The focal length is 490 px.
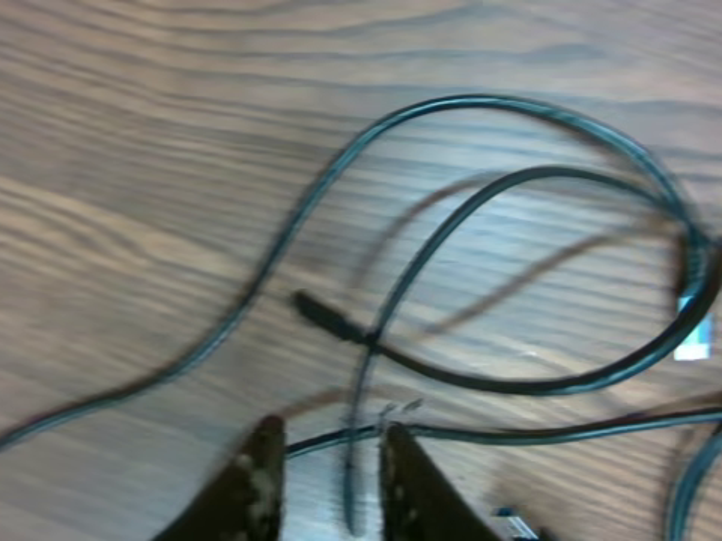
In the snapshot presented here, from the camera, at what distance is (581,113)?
0.633ft

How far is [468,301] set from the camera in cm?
19.8

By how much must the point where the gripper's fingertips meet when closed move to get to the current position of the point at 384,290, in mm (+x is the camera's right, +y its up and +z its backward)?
(14, 26, -102)

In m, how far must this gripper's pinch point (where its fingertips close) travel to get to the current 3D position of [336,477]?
0.120

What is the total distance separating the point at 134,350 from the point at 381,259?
0.108 m

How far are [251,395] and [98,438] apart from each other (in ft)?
0.225

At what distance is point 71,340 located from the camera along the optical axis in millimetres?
197

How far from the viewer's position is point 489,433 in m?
0.202

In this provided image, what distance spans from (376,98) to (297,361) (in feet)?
0.360

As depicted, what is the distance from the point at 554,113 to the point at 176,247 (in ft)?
0.518

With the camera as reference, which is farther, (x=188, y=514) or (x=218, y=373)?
(x=218, y=373)

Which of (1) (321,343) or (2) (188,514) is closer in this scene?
(2) (188,514)

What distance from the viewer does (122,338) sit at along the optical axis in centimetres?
19.7

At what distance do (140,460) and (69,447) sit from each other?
3.1 cm

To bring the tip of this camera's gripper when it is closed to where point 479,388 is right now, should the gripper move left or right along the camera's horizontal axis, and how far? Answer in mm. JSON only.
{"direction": "right", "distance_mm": 53}

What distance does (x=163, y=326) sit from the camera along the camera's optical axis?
7.76 inches

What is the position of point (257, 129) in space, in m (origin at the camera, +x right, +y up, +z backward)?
(-0.041, 0.056, -0.192)

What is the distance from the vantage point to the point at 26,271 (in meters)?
0.195

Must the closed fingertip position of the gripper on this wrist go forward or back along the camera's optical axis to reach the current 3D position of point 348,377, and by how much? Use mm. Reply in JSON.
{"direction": "forward", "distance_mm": 105}

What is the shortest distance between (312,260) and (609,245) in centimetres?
11.8

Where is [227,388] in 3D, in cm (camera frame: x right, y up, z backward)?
(-5.5, -4.9, -20.0)

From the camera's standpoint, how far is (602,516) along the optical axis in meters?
0.206

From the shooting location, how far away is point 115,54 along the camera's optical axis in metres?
0.189

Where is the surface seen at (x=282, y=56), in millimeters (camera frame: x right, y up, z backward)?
(-31, 84, -190)

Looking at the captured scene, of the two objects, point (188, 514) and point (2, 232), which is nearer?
point (188, 514)
